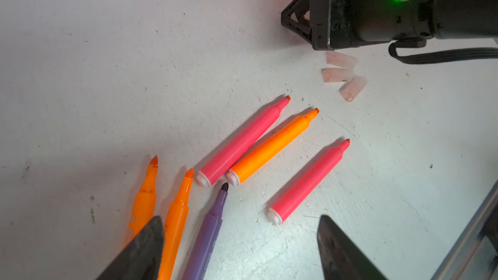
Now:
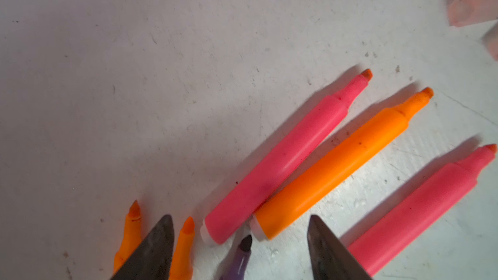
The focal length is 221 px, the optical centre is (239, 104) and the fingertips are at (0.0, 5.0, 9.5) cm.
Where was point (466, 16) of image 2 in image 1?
[330, 78]
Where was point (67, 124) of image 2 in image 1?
[110, 106]
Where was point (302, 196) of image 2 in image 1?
[258, 159]
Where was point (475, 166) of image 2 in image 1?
[342, 148]
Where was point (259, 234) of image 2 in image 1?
[233, 180]
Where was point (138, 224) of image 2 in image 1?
[156, 171]
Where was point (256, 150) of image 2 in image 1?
[231, 134]
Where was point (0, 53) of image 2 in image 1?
[70, 57]
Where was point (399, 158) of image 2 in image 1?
[307, 145]
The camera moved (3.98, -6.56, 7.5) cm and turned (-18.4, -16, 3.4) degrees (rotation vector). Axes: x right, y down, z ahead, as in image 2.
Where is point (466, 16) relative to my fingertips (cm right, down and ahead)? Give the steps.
Match in image 1: (330, 78)
Lens distortion: small
Corrected for the turn = (330, 78) rotated by (18.4, 16, -3.4) degrees = (426, -23)
Shift in x = 426 - 466 = -40 px
Pixels from centre = 426 - 239 = 187 px
Depth = (focal length * move right - pixels from centre * move ahead) / shift = (221 * 3.98 - 187 * 7.5) / (-40) = (879.58 - 1402.5) / (-40) = -522.92 / (-40) = 13.1 cm
Right of the camera: about 13.5 cm
Down from the camera: about -4.9 cm
From the fingertips = (right, down, depth) - fingertips = (13.5, -4.9, 13.1) - (0.0, 5.0, 9.5) = (13.5, -9.9, 3.6) cm
Between the fingers? no
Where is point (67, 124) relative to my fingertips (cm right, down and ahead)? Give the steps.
Match in image 1: (110, 106)
Lens distortion: small
Corrected for the turn = (110, 106) rotated by (18.4, 16, -3.4) degrees = (178, 42)
Shift in x = 178 - 67 = 111 px
Pixels from centre = 178 - 239 = -61 px
Depth = (focal length * move right - pixels from centre * move ahead) / shift = (221 * 3.98 - (-61) * 7.5) / 111 = (879.58 - (-457.5)) / 111 = 1337.08 / 111 = 12.0 cm
Right of the camera = (x - centre x) * depth / focal length = (67 - 239) * 12.0 / 221 = -9.3 cm
Down from the camera = (y - centre y) * depth / focal length = (124 - 104) * 12.0 / 221 = 1.1 cm
From the fingertips = (right, down, depth) - fingertips = (-9.3, 1.1, 12.0) - (0.0, 5.0, 9.5) = (-9.3, -3.9, 2.5) cm
Between the fingers? no
